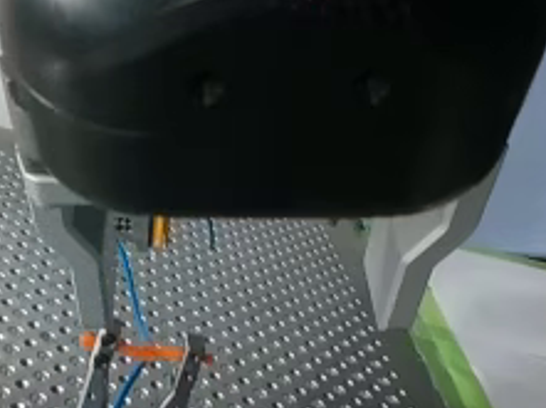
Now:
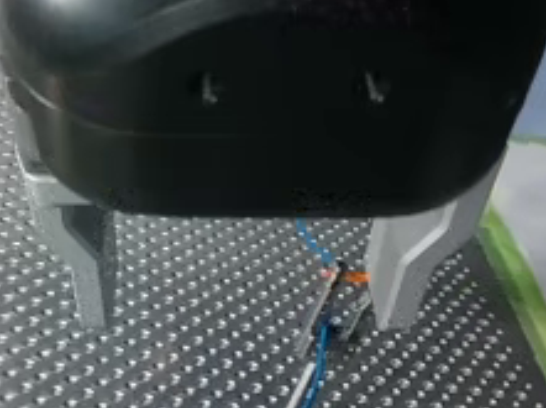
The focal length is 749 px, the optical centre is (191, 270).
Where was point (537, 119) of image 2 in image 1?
[495, 233]
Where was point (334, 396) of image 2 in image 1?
out of view
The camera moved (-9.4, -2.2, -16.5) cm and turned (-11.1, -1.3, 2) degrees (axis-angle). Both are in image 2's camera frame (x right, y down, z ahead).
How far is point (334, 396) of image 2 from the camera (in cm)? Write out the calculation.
Same point in image 1: out of view, so can't triangulate
Depth by eye ≈ 54.4 cm
